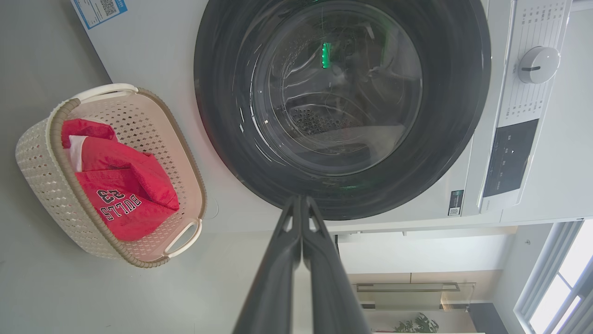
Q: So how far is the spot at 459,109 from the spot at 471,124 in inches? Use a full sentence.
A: A string stretched from the spot at 459,109 to the spot at 471,124 would measure 0.9 inches.
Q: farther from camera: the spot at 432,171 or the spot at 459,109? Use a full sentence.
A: In this photo, of the spot at 432,171 and the spot at 459,109, the more distant one is the spot at 432,171.
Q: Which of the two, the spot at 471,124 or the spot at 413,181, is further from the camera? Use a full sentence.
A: Ranking the spot at 471,124 and the spot at 413,181 by depth, the farther comes out as the spot at 413,181.
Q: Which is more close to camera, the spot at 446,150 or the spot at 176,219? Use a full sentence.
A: Out of the spot at 446,150 and the spot at 176,219, closest to the camera is the spot at 446,150.
